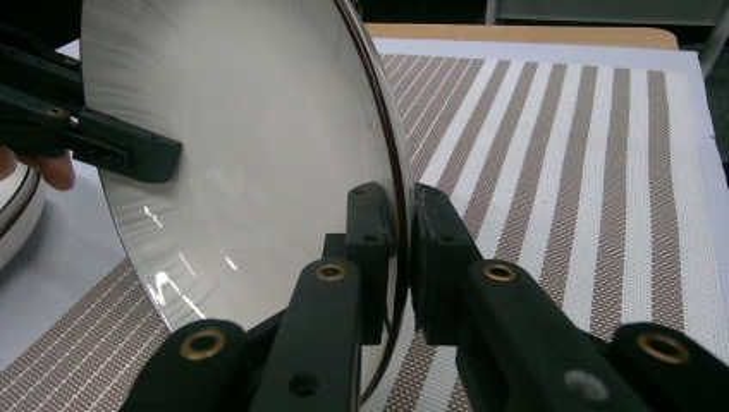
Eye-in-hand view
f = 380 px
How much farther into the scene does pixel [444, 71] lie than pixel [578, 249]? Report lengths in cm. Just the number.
14.9
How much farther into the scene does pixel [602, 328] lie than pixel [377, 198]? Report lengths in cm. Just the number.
5.8
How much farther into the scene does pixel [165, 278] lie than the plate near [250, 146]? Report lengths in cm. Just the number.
2.6
